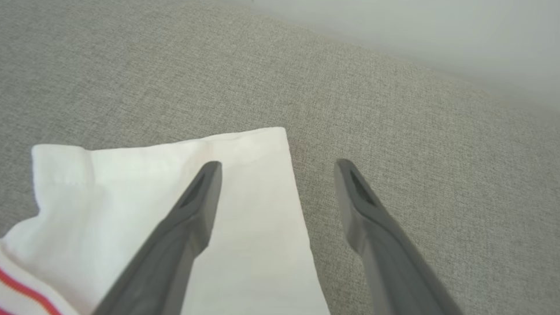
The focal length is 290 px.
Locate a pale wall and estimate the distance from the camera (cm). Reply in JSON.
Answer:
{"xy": [438, 2], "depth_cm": 29.8}

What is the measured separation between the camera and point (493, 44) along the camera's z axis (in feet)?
1.03

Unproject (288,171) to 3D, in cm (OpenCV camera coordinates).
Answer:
(0.5, 0.7, 15.6)

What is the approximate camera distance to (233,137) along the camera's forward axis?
161 mm

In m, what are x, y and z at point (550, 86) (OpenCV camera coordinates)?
(0.330, -0.086, 0.329)

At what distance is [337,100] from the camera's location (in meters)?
0.18

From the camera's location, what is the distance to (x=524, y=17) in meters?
0.28

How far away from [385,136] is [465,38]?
9.70 inches

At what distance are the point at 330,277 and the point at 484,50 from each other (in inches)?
13.45

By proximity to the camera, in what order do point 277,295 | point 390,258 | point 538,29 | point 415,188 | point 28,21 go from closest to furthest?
point 390,258, point 277,295, point 415,188, point 28,21, point 538,29

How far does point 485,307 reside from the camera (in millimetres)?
132

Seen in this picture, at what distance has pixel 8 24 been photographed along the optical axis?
0.18m

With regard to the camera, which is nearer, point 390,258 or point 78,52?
point 390,258

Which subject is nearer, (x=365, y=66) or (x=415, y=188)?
(x=415, y=188)

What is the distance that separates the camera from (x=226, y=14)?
21.2cm

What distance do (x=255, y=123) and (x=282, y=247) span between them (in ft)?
0.23

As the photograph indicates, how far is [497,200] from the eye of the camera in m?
0.16

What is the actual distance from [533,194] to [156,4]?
11.07 inches
